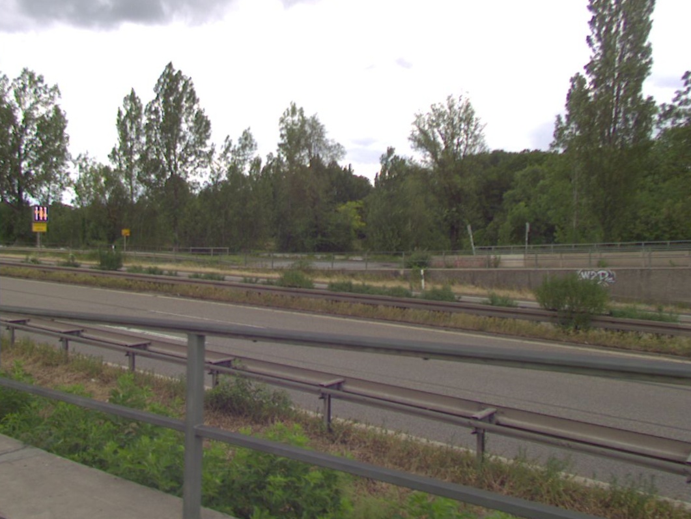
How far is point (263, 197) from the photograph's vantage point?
7154 cm

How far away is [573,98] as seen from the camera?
153ft

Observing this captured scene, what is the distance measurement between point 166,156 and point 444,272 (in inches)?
1426

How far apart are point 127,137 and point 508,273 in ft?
163

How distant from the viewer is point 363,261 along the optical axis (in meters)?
55.4

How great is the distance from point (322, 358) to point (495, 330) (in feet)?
21.2

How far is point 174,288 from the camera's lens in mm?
27749

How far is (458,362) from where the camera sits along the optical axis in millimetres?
15201

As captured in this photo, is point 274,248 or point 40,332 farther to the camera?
point 274,248

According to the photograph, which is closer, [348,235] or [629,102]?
[629,102]

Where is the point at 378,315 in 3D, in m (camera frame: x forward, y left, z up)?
(21.57, -1.03, -1.77)

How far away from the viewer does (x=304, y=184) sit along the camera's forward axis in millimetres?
59593

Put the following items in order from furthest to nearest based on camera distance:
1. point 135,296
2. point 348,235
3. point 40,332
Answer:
point 348,235 → point 135,296 → point 40,332

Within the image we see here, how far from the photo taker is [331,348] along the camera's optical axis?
53.3ft

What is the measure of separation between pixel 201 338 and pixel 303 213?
41602mm

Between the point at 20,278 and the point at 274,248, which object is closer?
the point at 20,278

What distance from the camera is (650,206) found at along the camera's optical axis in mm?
44458

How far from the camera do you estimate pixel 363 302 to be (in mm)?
22156

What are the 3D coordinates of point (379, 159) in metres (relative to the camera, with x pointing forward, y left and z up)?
(55.16, -2.69, 8.18)

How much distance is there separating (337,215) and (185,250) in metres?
19.4

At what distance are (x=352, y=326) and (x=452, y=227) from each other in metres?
32.3

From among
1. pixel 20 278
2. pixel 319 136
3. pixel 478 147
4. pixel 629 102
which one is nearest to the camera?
pixel 20 278

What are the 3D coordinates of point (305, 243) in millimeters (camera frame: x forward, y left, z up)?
(63108, 4067, 1508)
